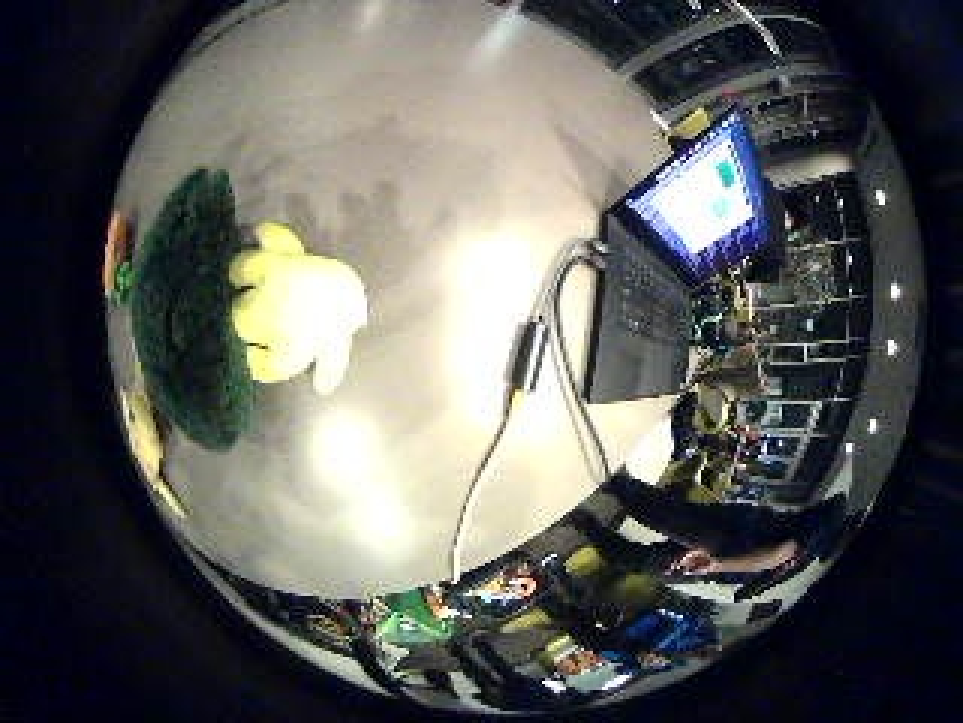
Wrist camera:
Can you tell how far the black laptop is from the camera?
~10.4 inches
